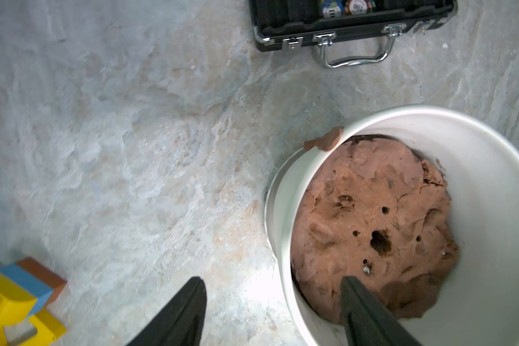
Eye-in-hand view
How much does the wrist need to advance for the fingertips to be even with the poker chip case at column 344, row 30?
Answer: The remaining forward travel before the fingers are even with the poker chip case at column 344, row 30 is 26.9 centimeters.
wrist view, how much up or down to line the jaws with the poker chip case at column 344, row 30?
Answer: The end-effector-frame vertical offset from the gripper line to the poker chip case at column 344, row 30 comes out to 13.6 centimeters up.
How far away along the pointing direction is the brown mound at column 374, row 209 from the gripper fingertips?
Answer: Moving straight along its axis, the tool tip reaches the level of the brown mound at column 374, row 209 after 9.4 centimeters.
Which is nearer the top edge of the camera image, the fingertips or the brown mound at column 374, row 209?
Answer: The brown mound at column 374, row 209 is nearer the top of the camera image than the fingertips.
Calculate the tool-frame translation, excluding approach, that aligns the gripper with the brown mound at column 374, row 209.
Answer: In the end effector's frame, pointing the fingers straight at the brown mound at column 374, row 209 calls for a shift of 10.0 centimeters right and 2.6 centimeters down.
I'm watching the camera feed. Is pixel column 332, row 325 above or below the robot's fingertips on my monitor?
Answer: Pixel column 332, row 325 appears below the robot's fingertips in the frame.
